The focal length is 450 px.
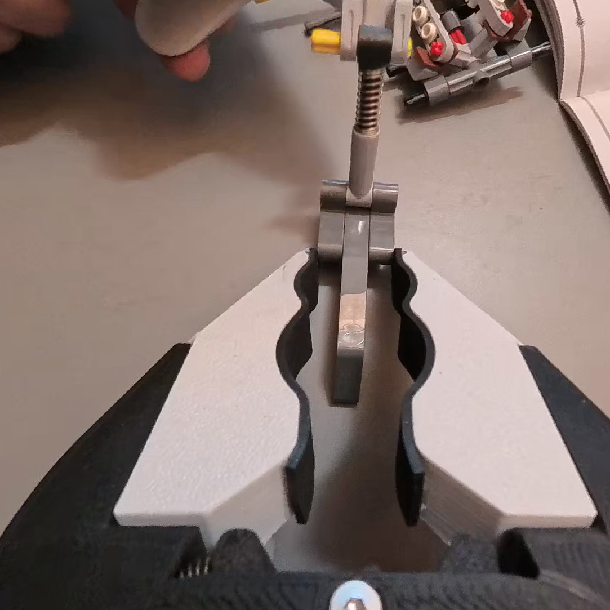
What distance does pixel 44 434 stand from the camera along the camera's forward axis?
14.7cm

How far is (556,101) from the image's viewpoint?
169 millimetres

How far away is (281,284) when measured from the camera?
114mm

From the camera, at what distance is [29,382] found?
0.151 meters

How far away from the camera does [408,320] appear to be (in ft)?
0.330

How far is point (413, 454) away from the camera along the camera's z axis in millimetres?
71

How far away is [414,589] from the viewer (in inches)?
2.01

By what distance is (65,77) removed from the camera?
0.589 ft

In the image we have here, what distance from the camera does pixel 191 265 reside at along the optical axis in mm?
159
